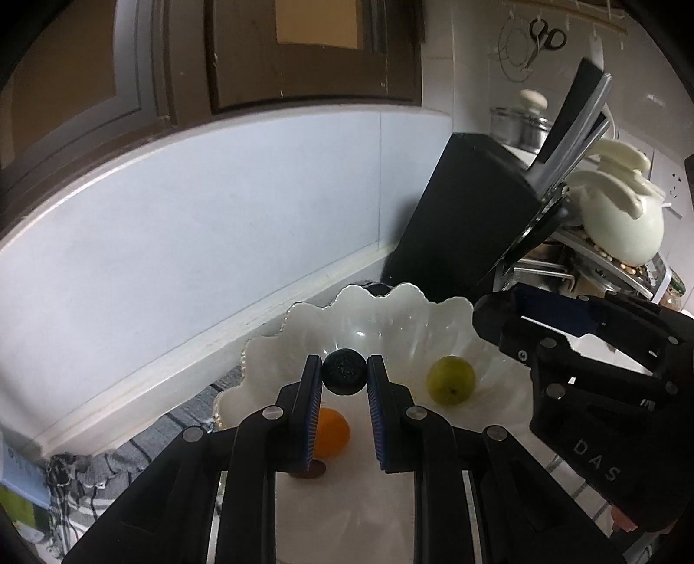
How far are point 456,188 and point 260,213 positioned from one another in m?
0.190

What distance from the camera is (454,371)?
221 mm

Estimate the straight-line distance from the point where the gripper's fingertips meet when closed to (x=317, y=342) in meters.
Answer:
0.142

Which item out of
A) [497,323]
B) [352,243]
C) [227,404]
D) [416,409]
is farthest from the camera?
[352,243]

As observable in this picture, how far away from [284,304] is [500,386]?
253mm

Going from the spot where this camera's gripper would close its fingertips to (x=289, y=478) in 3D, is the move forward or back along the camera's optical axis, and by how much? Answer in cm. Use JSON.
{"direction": "forward", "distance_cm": 5.2}

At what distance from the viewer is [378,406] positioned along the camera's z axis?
0.082m

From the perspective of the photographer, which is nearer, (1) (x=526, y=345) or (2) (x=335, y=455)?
(1) (x=526, y=345)

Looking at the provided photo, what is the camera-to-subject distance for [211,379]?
26.5cm

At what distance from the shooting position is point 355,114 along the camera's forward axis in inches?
9.61

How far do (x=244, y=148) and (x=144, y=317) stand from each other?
179mm

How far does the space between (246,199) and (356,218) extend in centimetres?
15.3

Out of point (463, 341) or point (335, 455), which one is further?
point (463, 341)

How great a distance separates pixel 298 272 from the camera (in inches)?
12.28

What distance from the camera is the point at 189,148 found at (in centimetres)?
16.1

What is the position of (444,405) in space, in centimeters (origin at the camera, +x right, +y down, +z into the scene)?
(10.0, 10.9, 23.5)

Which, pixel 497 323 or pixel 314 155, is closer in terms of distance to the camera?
pixel 497 323

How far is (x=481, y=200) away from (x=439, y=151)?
0.734ft

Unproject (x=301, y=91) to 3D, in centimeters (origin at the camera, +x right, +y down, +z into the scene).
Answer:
(-5.1, -24.4, 24.8)

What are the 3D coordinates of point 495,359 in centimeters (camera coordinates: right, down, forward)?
(15.3, 6.5, 23.4)

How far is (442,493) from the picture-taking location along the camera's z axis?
42 millimetres

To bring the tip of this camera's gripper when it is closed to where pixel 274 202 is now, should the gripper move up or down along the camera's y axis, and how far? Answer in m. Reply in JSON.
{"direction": "up", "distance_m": 0.125}

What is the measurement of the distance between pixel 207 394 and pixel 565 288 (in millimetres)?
544

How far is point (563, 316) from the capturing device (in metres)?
0.106

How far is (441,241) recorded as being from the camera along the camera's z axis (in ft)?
0.888

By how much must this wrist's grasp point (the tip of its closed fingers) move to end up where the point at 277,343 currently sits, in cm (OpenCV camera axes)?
(-6.3, 1.1, 11.6)

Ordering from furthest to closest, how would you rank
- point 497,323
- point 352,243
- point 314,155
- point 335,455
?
1. point 352,243
2. point 314,155
3. point 335,455
4. point 497,323
